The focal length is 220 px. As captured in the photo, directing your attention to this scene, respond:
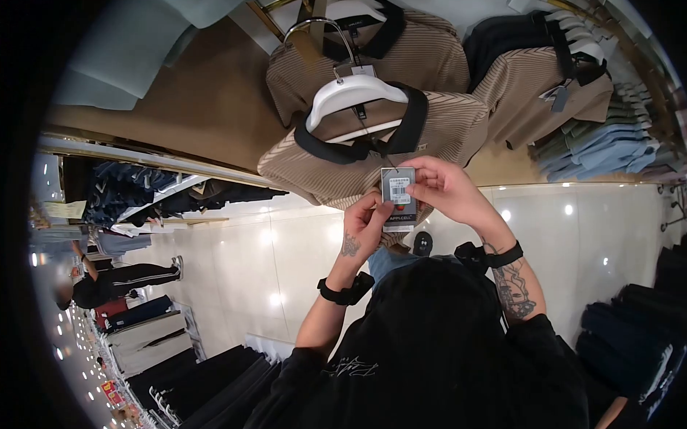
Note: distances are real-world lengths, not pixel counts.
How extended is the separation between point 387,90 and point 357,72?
10.28 inches

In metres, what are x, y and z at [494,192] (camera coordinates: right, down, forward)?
(1.004, -0.163, 1.247)

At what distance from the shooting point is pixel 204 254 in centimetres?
193.6

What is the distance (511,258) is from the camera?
253mm

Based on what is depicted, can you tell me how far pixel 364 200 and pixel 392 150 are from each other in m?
0.091

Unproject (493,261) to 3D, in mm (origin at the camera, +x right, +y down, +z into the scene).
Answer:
(220, 69, 271)

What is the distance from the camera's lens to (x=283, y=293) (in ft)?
5.532

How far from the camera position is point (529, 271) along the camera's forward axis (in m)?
0.250

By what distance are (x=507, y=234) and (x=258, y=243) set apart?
179.4 cm

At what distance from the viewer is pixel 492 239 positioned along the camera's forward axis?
10.27 inches

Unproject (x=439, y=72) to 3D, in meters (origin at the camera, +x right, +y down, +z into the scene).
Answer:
(0.223, -0.355, 0.430)

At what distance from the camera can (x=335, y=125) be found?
344 mm

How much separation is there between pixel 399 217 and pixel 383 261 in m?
0.385

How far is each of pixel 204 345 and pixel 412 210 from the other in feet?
9.891

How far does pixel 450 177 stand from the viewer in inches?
10.62

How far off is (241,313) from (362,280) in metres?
1.959

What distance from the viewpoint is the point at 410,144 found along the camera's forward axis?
322 mm

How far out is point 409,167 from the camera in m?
0.317
